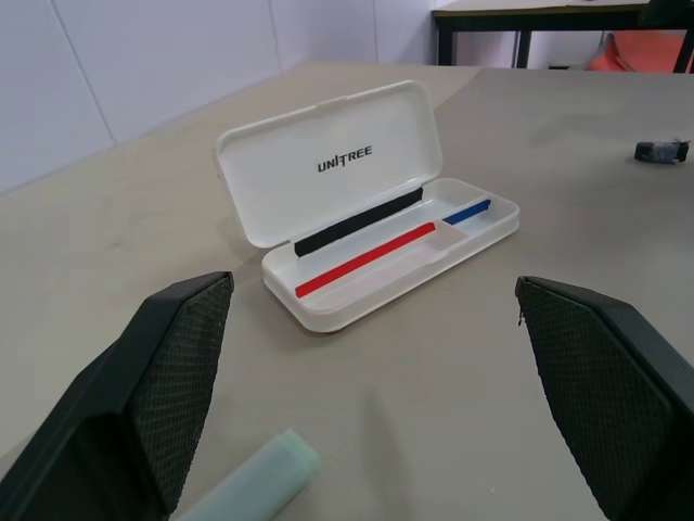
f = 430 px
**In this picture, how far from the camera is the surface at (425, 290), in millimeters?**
269 mm

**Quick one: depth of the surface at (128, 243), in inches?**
14.5 in

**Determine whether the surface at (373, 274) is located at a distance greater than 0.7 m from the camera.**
nope

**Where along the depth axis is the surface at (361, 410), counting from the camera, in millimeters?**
199 mm

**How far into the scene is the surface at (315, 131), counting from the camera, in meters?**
0.281 m

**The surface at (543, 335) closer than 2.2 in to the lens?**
nope

